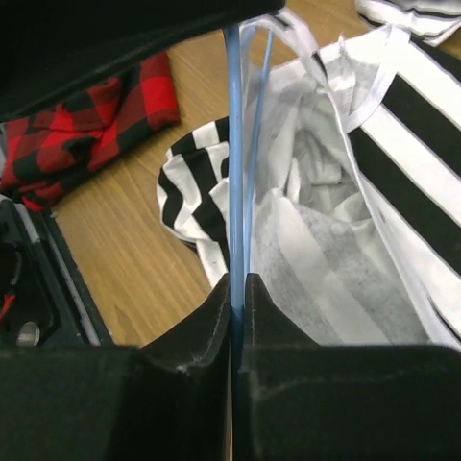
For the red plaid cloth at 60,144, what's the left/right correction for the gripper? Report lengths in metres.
Approximately 0.186 metres to the left.

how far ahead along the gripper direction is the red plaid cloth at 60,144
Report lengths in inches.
About 8.9 inches, forward only.

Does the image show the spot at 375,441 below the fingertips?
Yes.

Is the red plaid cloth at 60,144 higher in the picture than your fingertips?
Yes.

